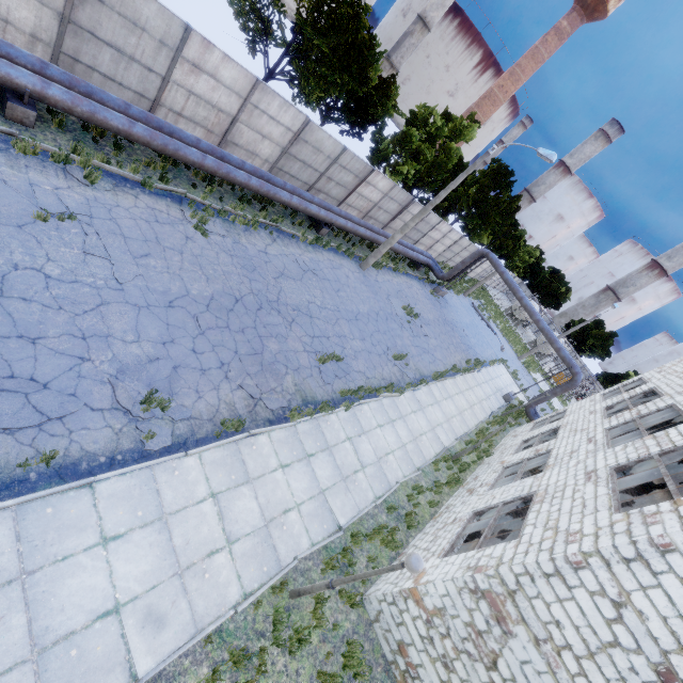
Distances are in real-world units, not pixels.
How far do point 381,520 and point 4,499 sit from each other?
28.5 ft

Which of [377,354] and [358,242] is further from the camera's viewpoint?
[358,242]

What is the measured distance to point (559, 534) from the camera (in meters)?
6.64

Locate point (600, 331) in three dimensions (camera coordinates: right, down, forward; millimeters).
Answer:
(44285, -1735, 58438)

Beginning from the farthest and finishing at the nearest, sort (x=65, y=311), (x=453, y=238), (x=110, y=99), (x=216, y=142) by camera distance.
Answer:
(x=453, y=238)
(x=216, y=142)
(x=110, y=99)
(x=65, y=311)

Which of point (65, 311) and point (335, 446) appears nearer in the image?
point (65, 311)

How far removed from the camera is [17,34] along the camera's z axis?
31.9 ft

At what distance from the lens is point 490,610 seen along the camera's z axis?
6.62m

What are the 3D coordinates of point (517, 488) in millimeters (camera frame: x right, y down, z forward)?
(5482, 4582, 10664)

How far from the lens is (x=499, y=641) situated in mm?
6523

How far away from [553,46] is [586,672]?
286 ft

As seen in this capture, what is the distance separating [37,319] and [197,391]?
11.2ft

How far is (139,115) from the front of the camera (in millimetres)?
10992

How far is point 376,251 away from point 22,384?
16841mm

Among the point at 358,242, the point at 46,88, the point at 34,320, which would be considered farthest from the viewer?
the point at 358,242

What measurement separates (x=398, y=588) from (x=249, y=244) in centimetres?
1213

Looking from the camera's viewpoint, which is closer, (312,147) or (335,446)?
(335,446)

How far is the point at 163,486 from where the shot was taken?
673 centimetres

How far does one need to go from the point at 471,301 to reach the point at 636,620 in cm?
3536

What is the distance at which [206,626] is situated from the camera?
5.99 m

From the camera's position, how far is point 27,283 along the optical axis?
277 inches

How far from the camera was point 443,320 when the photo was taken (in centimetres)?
2659

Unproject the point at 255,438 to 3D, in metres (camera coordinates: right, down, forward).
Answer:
(-2.22, 2.49, 8.81)
